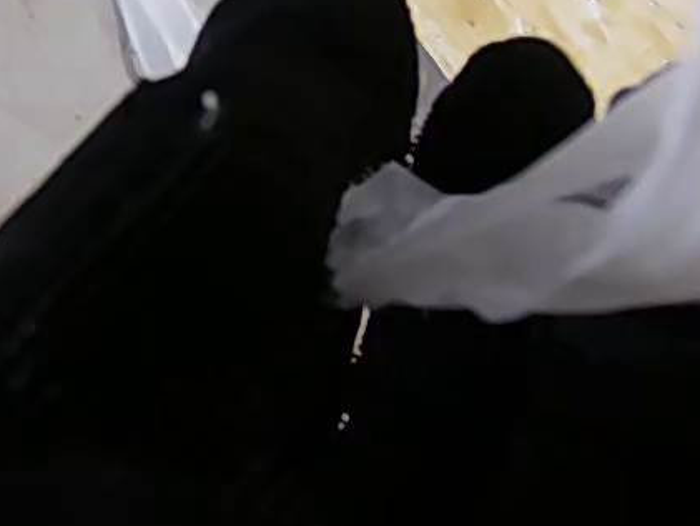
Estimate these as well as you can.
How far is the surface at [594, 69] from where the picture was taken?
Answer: I'd estimate 38.7 cm.
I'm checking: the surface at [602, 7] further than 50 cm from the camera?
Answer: nope
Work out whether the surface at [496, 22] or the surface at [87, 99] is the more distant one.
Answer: I think the surface at [87, 99].
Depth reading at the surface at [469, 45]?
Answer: It's 47.3 cm away.
